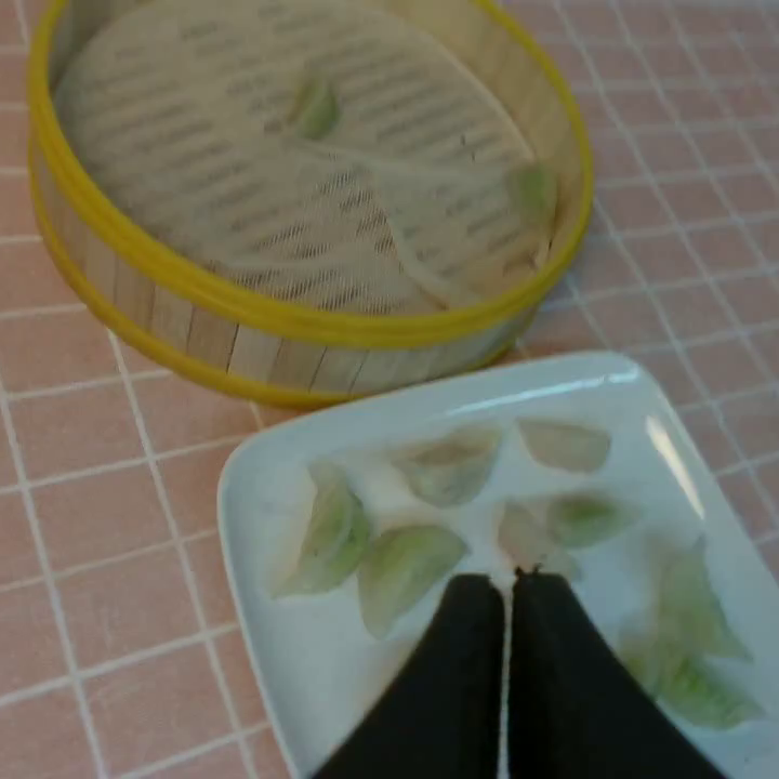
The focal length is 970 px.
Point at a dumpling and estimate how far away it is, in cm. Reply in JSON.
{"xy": [404, 562], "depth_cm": 40.5}
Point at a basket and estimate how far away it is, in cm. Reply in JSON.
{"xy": [290, 324], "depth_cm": 39.0}
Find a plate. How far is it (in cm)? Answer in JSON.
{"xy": [258, 507], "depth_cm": 39.2}
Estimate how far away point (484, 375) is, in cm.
44.8
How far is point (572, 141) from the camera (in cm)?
51.6
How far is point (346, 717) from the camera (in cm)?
37.5
